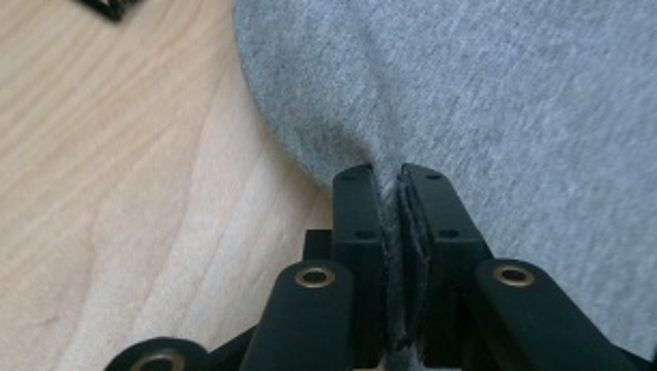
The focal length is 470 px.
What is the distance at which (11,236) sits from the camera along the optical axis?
0.420 ft

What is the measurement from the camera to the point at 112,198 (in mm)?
133

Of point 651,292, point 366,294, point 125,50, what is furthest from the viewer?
point 125,50

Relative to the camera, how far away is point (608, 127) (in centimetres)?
13.4

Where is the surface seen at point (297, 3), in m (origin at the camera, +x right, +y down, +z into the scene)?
(-0.008, -0.050, 0.133)

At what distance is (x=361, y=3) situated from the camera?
0.478ft

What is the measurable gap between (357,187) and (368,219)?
14 mm

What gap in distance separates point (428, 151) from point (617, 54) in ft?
0.266

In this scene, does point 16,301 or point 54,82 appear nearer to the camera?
point 16,301

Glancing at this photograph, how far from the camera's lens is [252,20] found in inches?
5.56

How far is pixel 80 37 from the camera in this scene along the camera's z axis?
0.522ft

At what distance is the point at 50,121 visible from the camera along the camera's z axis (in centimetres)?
14.4

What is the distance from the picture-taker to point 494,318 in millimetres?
64

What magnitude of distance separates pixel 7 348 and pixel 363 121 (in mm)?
103

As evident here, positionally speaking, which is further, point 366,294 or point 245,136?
point 245,136

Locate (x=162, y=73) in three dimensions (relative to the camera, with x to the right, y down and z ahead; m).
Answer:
(-0.052, -0.035, 0.152)

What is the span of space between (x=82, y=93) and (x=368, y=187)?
10.1 cm

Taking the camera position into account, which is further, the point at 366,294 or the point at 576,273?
the point at 576,273

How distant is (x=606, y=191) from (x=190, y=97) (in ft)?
0.407

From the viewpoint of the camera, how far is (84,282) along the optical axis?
0.122 meters

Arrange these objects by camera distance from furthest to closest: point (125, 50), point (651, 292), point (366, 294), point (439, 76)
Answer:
point (125, 50) → point (439, 76) → point (651, 292) → point (366, 294)

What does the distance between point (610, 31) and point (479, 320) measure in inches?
5.21

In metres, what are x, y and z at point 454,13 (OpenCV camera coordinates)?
(0.040, -0.054, 0.149)
